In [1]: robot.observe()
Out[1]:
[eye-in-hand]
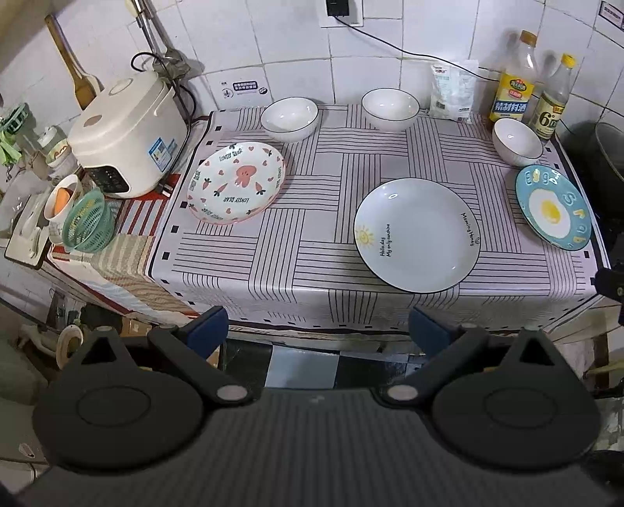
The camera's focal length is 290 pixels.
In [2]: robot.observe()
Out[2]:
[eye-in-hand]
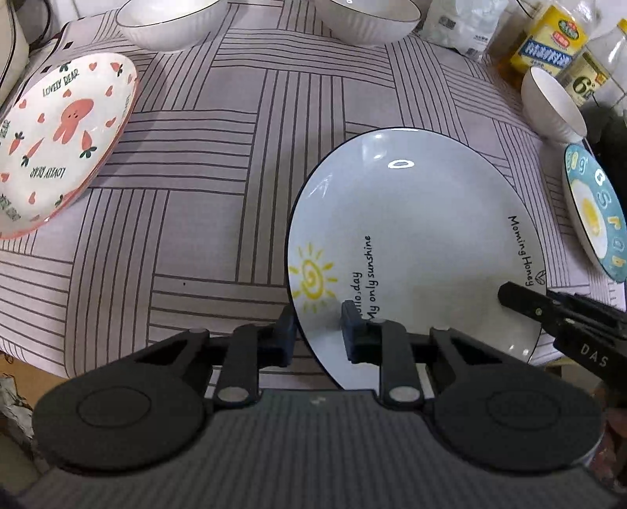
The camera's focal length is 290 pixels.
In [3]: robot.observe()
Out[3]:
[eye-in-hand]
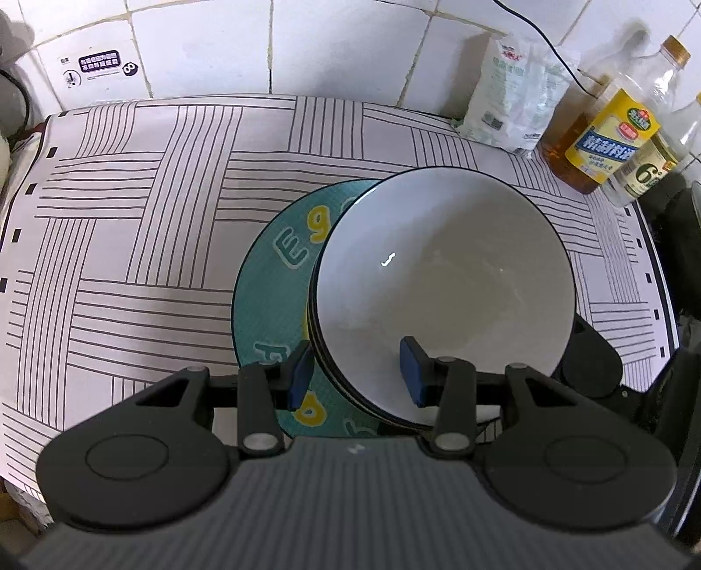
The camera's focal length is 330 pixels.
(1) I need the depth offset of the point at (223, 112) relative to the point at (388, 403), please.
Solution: The gap is 7.4 inches.
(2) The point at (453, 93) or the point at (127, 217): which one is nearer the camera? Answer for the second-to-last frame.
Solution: The closer one is the point at (127, 217).
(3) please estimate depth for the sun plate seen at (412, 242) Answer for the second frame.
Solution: Somewhere near 7.7 inches.
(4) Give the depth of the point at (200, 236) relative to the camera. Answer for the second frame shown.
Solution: The camera is 7.6 inches from the point at (200, 236).
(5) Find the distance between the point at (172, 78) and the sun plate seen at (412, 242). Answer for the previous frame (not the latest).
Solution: It's about 10.6 inches.
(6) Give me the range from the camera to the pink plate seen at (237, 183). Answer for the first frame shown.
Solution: Approximately 22.2 inches.
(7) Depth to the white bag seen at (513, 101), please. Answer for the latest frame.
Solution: 10.7 inches or so.
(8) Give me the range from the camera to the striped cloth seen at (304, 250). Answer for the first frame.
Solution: Approximately 18.9 inches.
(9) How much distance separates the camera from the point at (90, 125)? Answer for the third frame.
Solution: Somewhere near 11.0 inches.
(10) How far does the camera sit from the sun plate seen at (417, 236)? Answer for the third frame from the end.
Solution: Looks like 18.3 inches.
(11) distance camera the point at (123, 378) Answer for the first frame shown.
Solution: 2.2 inches or so.
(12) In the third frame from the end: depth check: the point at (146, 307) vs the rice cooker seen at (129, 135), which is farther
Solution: The point at (146, 307) is the more distant one.
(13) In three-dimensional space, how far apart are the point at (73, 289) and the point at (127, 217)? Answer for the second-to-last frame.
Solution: Somewhere around 2.8 inches.
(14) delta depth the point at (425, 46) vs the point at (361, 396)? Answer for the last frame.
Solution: Approximately 5.8 inches.
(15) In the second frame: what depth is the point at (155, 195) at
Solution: Somewhere near 7.8 inches.
